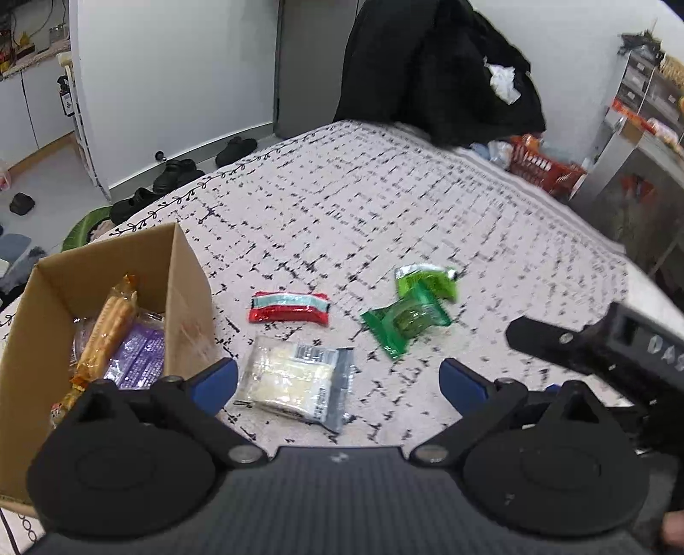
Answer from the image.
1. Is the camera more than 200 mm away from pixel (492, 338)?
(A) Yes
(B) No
(A)
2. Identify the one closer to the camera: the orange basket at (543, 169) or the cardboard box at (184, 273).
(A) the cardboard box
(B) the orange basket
(A)
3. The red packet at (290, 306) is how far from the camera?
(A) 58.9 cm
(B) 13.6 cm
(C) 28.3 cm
(C)
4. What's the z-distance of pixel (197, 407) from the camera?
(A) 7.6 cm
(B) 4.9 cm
(A)
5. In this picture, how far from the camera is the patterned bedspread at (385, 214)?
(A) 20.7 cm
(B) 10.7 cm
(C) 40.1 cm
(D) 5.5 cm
(C)
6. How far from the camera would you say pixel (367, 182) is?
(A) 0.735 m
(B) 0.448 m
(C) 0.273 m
(B)
